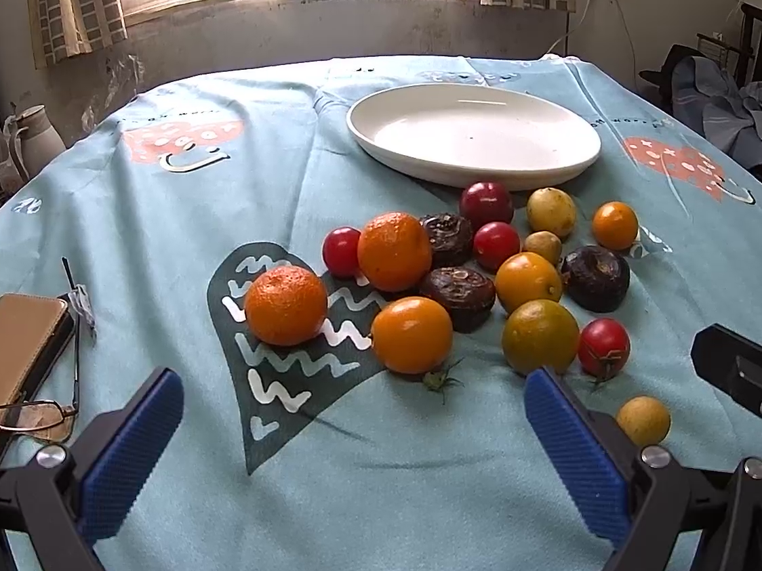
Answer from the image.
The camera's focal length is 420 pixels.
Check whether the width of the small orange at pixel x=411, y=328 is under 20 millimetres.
Nope
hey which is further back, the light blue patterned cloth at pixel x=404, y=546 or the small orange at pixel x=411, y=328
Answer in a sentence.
Between the small orange at pixel x=411, y=328 and the light blue patterned cloth at pixel x=404, y=546, the one that lies farther from the camera is the small orange.
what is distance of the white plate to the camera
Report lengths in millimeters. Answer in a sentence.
The white plate appears at a camera distance of 427 millimetres.
